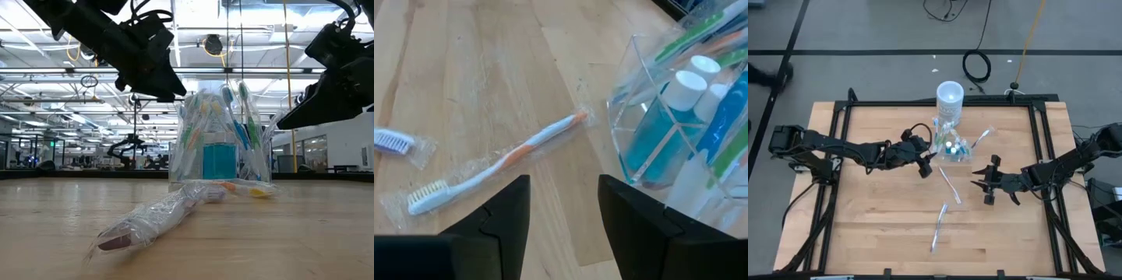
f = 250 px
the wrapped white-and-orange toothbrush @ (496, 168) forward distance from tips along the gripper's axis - 8.7 cm
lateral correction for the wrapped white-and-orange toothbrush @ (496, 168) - Left
